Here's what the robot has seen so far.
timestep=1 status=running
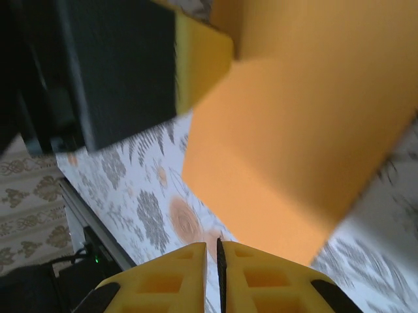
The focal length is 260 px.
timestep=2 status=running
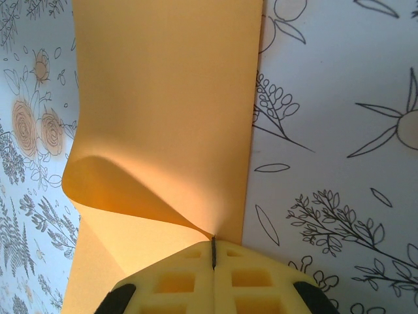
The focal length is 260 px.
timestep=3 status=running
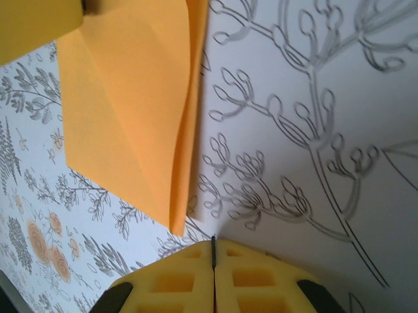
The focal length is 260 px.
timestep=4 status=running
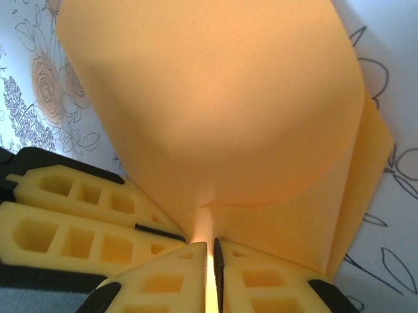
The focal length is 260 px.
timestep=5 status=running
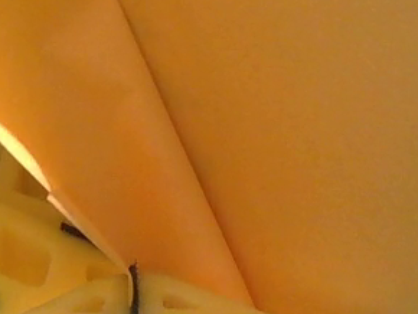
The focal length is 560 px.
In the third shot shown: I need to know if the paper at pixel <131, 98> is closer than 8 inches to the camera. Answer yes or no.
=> yes
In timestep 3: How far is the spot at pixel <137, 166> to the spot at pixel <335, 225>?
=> 3.1 inches
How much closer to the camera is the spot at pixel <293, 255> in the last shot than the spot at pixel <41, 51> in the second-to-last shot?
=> 1.9 inches
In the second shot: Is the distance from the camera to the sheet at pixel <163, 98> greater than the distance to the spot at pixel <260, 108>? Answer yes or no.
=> yes
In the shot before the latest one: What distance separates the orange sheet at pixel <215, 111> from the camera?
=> 3.1 inches
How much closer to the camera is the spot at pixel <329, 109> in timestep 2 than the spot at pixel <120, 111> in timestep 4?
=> 1.7 inches
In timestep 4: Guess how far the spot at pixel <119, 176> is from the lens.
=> 4.3 inches
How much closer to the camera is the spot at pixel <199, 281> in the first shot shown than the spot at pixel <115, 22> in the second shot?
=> 1.5 inches
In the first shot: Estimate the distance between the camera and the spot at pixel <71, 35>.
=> 2.8 inches
